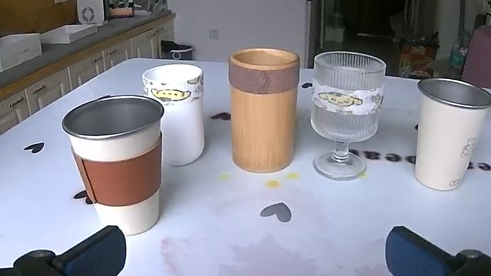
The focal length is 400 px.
To reach the white printed cup at (177, 111), which vertical direction in the picture must the brown-sleeved cup at (117, 161) travel?
up
Horizontally in the image, is the cream steel cup at (449, 138) on the left or the right of the white printed cup at (177, 111)?
right
Does the bamboo cup at (263, 108) measure narrower than 40 mm? Reply YES or NO.
NO
Tell me whether the brown-sleeved cup at (117, 161) needs to go down or up in the image to reach the bamboo cup at (263, 108).
up
Is the brown-sleeved cup at (117, 161) to the left or right of the cream steel cup at (449, 138) in the image?
left
